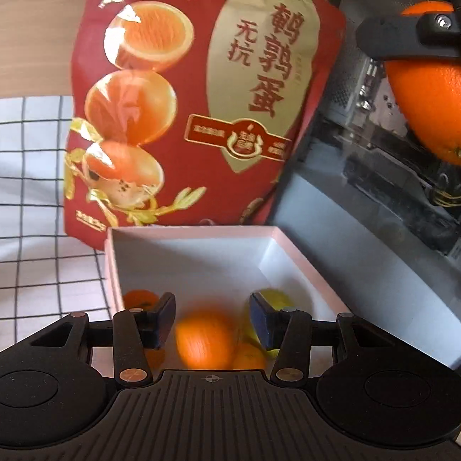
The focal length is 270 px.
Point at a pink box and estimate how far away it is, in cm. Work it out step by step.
Position in the image: (292, 248)
Endpoints: (226, 306), (228, 226)
Apparent span = sqrt((228 - 226)^2 + (306 - 226)^2) = 80 px
True span: about 8.7 cm
Depth = focal length * true span / apparent span = 270 * 8.7 / 80 = 29.4 cm
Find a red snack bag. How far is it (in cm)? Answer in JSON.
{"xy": [196, 117], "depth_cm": 22.3}
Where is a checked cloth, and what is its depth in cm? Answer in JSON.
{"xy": [15, 213], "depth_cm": 24.5}
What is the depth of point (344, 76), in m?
0.27
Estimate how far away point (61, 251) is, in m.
0.27
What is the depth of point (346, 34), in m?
0.22
